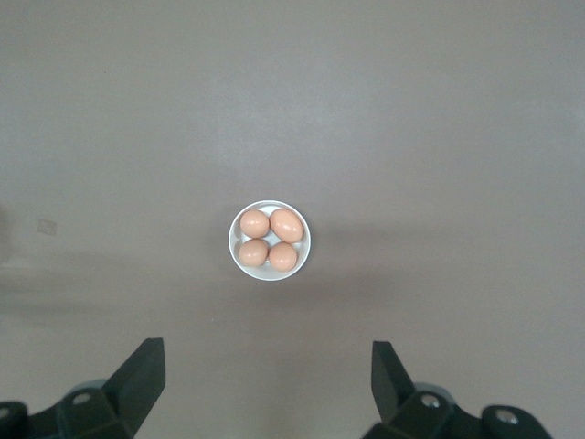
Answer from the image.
The Euclidean distance from the gripper fingertips to the egg located at (285, 223) is 35 cm.
To be level with the bowl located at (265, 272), the gripper must still advance 36 cm.
Relative to my fingers, the bowl is on my left.
